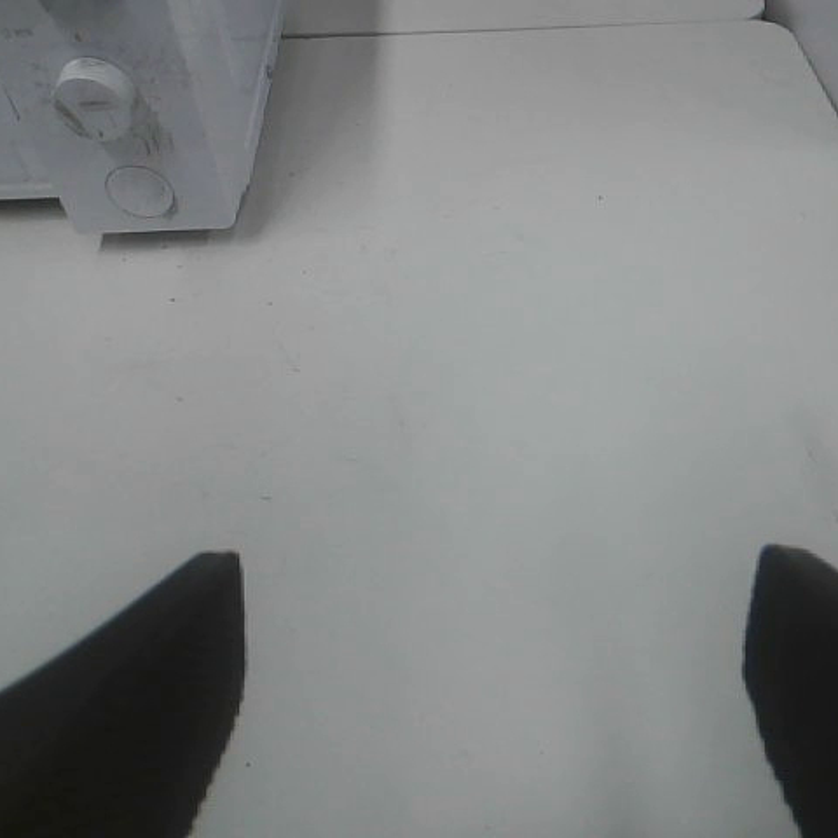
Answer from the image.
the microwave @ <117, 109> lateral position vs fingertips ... 18 cm left
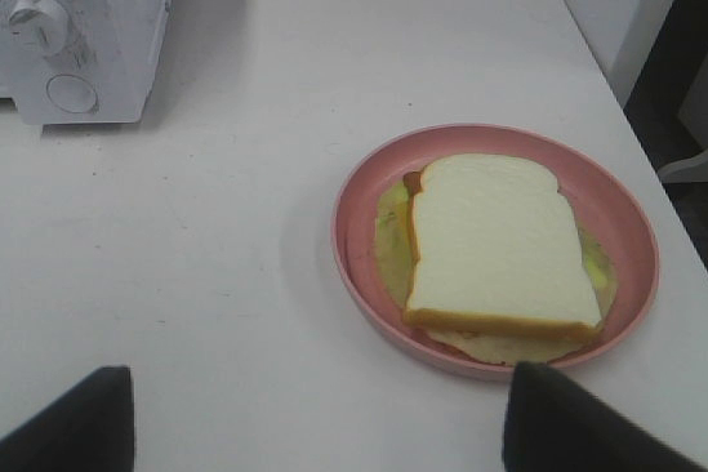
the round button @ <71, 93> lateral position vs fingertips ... 18 cm left
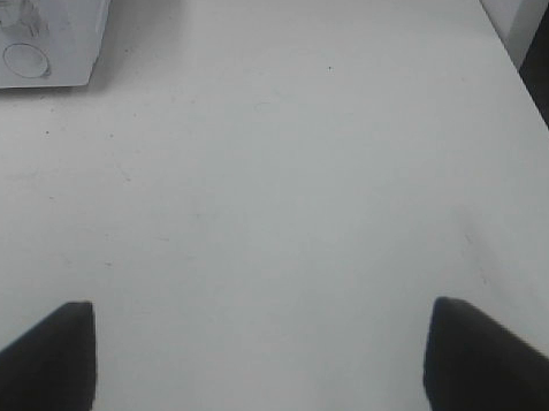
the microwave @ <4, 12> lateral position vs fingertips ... 19 cm left
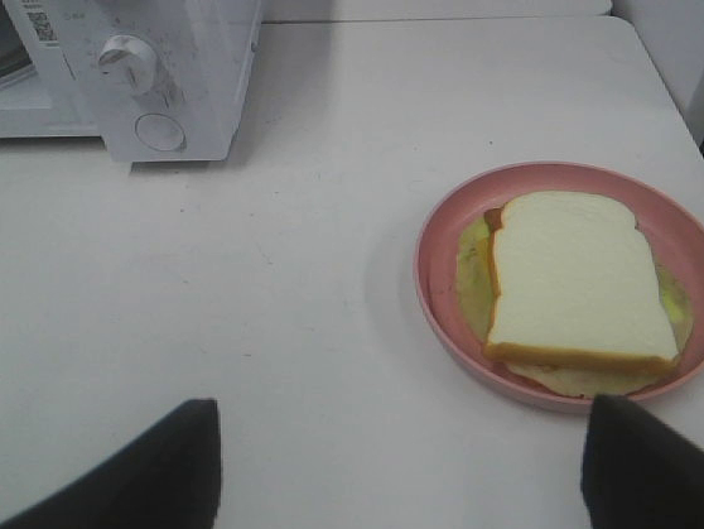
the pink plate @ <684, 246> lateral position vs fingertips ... 21 cm right
